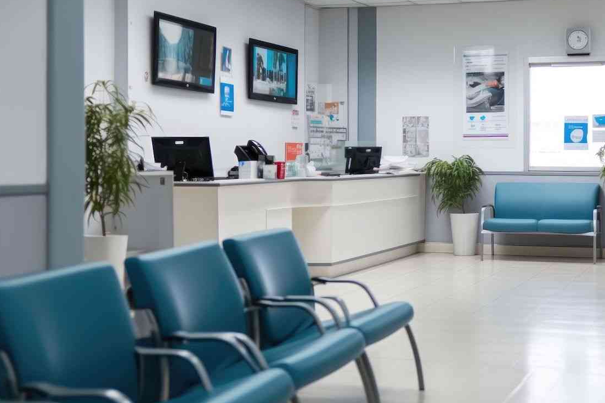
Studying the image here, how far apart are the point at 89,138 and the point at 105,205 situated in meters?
0.42

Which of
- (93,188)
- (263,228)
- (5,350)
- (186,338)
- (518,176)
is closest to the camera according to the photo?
(5,350)

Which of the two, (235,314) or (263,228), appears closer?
(235,314)

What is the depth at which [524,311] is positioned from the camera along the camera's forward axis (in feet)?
22.2

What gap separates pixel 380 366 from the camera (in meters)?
5.01

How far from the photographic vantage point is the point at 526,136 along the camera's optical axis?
10693 millimetres

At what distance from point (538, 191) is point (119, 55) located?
5.45 metres

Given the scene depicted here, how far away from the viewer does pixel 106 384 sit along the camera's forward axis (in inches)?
109

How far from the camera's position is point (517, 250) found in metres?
10.7

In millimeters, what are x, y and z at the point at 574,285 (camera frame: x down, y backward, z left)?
(797, -8201, -2584)

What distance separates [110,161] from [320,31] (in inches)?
264

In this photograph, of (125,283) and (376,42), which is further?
(376,42)

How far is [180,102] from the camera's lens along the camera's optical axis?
845 centimetres

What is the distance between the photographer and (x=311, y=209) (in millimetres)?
8507

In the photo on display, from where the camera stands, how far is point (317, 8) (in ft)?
37.2

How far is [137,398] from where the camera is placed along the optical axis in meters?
2.92

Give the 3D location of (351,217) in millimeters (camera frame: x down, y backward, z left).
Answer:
(171, -8981, -513)

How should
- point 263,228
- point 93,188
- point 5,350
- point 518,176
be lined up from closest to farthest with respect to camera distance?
1. point 5,350
2. point 93,188
3. point 263,228
4. point 518,176

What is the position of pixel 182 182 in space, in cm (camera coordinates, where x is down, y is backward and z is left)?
(-15, -692, 96)

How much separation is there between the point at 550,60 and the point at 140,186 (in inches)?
251

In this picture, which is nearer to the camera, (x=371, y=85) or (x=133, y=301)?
(x=133, y=301)

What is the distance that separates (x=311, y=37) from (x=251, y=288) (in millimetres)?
7894

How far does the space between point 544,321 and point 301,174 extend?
9.81 ft
